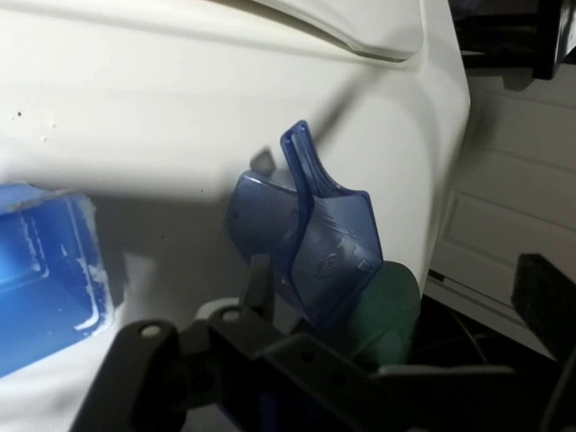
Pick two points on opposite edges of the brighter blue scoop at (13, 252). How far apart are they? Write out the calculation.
Physical size ≈ 7.1 cm
Endpoints: (13, 184), (13, 372)
Apparent size = 372 - 184 = 188 px
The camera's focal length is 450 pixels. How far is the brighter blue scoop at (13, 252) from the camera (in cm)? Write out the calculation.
Depth = focal length · physical size / apparent size = 450 · 7.1 / 188 = 17.0 cm
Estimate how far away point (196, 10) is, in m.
0.248
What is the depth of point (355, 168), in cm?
35.5
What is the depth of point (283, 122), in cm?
28.6
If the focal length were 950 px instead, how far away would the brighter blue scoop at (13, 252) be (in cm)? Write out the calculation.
Depth = focal length · physical size / apparent size = 950 · 7.1 / 188 = 35.9 cm
